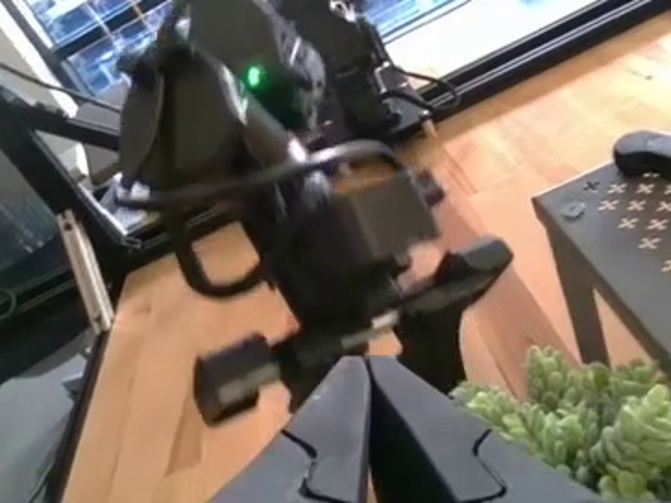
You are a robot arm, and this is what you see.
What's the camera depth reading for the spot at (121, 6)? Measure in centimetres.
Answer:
339.5 centimetres
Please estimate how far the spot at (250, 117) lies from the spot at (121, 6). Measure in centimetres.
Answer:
358.4 centimetres
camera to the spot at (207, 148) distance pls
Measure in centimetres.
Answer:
26.3 centimetres
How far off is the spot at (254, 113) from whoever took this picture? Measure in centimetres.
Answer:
28.4 centimetres
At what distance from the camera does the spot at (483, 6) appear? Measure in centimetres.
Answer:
325.4 centimetres
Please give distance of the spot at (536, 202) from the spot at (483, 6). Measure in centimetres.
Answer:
330.7 centimetres
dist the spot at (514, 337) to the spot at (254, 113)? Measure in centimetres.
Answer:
23.5 centimetres
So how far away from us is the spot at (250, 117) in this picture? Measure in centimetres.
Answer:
28.0 centimetres
